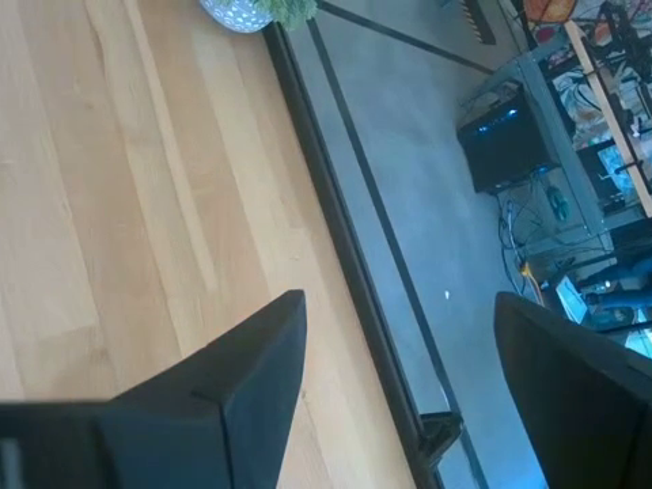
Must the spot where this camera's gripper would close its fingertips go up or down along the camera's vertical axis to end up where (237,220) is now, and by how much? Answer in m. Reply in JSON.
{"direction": "up", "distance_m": 0.040}

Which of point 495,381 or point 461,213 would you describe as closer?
point 495,381

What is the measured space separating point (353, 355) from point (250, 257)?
144 mm

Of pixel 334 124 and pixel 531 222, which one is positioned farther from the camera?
pixel 531 222

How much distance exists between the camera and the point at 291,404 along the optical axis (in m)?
0.091

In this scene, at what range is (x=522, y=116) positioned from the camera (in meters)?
2.771

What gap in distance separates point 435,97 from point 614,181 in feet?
4.276

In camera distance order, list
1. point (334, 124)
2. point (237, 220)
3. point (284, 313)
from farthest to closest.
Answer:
point (334, 124) > point (237, 220) > point (284, 313)

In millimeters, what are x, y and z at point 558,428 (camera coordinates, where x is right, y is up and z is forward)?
(42, -34, 77)

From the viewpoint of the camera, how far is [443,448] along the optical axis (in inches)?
17.48

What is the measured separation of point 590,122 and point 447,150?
103.5 cm

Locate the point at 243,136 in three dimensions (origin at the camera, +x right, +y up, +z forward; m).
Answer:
(-0.081, 0.108, 0.453)

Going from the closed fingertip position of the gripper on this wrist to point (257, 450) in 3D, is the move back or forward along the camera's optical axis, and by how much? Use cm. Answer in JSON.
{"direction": "back", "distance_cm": 3.8}

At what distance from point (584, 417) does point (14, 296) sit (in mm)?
314

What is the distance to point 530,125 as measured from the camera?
8.966 ft

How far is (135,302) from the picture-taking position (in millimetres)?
329

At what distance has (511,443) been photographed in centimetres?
219.0

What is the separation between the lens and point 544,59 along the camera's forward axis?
2.890 metres

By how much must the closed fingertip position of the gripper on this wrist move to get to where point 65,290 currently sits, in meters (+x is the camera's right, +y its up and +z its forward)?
(-0.189, -0.011, 0.196)

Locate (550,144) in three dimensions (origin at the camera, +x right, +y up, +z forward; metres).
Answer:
(1.435, 0.639, 2.710)

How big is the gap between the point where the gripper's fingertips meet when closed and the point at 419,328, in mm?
1979

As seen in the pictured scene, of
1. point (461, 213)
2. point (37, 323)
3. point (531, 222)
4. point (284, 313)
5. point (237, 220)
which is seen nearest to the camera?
point (284, 313)

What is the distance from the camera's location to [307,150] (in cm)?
50.0

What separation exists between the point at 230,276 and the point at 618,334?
3.605m

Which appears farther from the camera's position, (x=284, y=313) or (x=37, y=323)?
(x=37, y=323)

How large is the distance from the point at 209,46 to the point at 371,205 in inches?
64.85

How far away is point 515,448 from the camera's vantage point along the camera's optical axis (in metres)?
2.195
